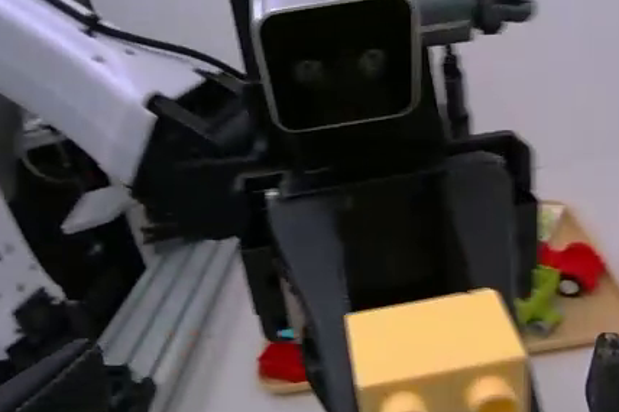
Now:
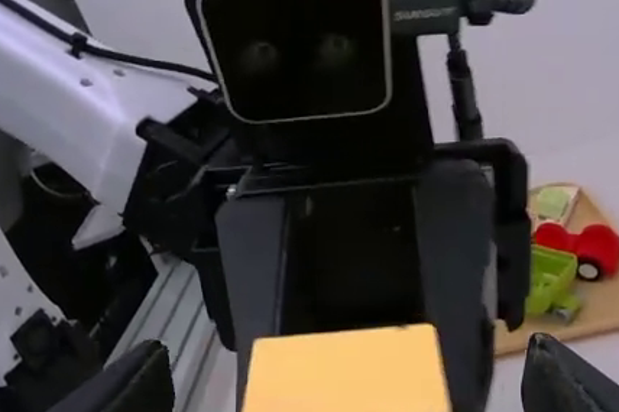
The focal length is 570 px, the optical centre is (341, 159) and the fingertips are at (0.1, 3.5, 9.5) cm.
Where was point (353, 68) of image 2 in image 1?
[383, 78]
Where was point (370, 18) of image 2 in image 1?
[402, 34]
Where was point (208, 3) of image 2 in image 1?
[267, 29]
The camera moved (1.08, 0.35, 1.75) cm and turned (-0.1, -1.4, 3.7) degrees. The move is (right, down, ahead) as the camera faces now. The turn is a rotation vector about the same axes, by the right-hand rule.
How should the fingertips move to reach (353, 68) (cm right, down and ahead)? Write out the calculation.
Same point in image 1: (383, 78)
Lens distortion: small
Without the rotation = (383, 78) rotated by (0.1, 1.4, -3.7) degrees = (392, 74)
Disparity in x = 392 − 353 = 39 px
Pixels from centre = 392 − 341 = 51 px
Depth = (focal length × move right − pixels from centre × move ahead) ÷ disparity = (570 × 1.08 − 51 × 1.75) ÷ 39 = (615.6 − 89.25) ÷ 39 = 526.35 ÷ 39 = 13.5 cm
Right of the camera = (x − centre x) × depth ÷ focal length = (353 − 341) × 13.5 ÷ 570 = 0.3 cm
Down from the camera = (y − centre y) × depth ÷ focal length = (68 − 159) × 13.5 ÷ 570 = -2.2 cm
From the fingertips = (right, down, depth) − fingertips = (0.3, -2.2, 13.5) − (0.1, 3.5, 9.5) = (0.2, -5.7, 4.0) cm
Between the fingers? no
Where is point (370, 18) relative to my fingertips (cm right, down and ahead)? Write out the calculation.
Same point in image 1: (402, 34)
Lens distortion: small
Without the rotation = (402, 34) rotated by (0.1, 1.4, -3.7) degrees = (408, 28)
Disparity in x = 408 − 370 = 38 px
Pixels from centre = 408 − 341 = 67 px
Depth = (focal length × move right − pixels from centre × move ahead) ÷ disparity = (570 × 1.08 − 67 × 1.75) ÷ 38 = (615.6 − 117.25) ÷ 38 = 498.35 ÷ 38 = 13.1 cm
Right of the camera = (x − centre x) × depth ÷ focal length = (370 − 341) × 13.1 ÷ 570 = 0.7 cm
Down from the camera = (y − centre y) × depth ÷ focal length = (18 − 159) × 13.1 ÷ 570 = -3.2 cm
From the fingertips = (right, down, depth) − fingertips = (0.7, -3.2, 13.1) − (0.1, 3.5, 9.5) = (0.6, -6.7, 3.6) cm
Between the fingers? no
